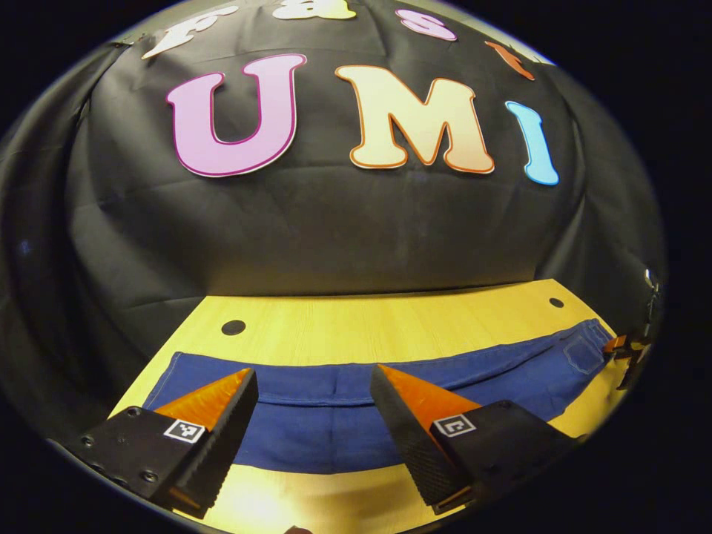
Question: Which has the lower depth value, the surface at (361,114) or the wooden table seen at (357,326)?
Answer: The surface at (361,114).

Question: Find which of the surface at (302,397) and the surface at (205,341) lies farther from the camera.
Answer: The surface at (205,341).

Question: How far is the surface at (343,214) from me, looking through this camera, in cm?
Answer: 40.9 centimetres.

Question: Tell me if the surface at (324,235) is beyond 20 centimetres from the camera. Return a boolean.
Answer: True

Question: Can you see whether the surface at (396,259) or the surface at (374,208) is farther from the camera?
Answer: The surface at (396,259).

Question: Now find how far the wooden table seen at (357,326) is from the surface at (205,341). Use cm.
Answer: 29.8 centimetres.

